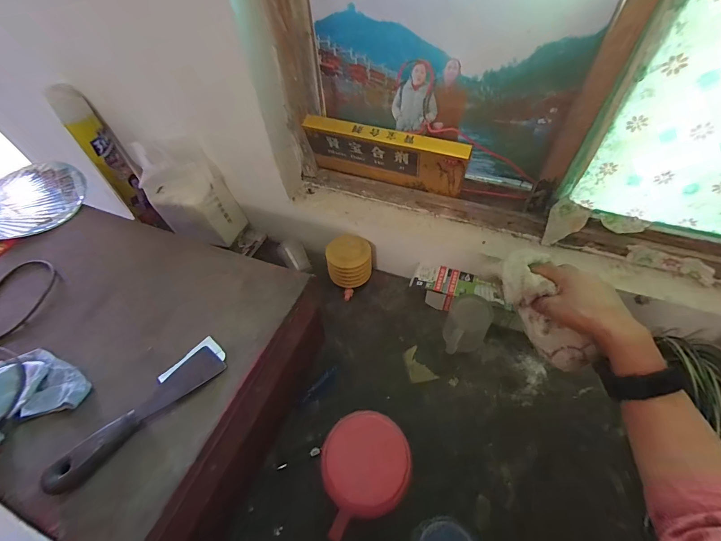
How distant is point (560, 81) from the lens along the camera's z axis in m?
0.476

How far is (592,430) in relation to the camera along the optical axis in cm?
54.8

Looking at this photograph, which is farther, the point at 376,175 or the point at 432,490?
the point at 376,175

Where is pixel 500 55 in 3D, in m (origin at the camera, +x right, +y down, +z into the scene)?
(0.200, -0.306, 0.478)

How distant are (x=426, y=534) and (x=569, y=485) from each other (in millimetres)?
266

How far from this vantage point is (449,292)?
668 mm

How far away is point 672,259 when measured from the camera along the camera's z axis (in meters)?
0.574

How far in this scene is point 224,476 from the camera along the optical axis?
1.291ft

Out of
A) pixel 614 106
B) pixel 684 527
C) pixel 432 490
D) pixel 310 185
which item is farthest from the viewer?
pixel 310 185

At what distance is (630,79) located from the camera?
1.395 feet

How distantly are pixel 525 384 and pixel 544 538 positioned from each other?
0.218 metres

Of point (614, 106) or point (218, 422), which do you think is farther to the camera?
point (614, 106)

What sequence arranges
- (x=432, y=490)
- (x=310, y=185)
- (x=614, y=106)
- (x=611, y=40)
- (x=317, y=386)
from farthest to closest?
(x=310, y=185)
(x=317, y=386)
(x=432, y=490)
(x=614, y=106)
(x=611, y=40)

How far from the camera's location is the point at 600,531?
18.80 inches

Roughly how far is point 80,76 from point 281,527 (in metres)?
0.923

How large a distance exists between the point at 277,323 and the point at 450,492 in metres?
0.369

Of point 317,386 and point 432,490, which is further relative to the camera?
point 317,386

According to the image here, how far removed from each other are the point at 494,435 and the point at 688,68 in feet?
1.850

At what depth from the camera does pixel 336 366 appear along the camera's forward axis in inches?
25.20

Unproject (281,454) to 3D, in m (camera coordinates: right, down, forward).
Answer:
(-0.128, 0.299, 0.546)

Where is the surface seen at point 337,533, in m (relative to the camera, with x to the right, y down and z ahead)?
(-0.027, 0.314, 0.401)

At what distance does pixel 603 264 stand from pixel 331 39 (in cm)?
61.0

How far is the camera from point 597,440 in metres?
0.539
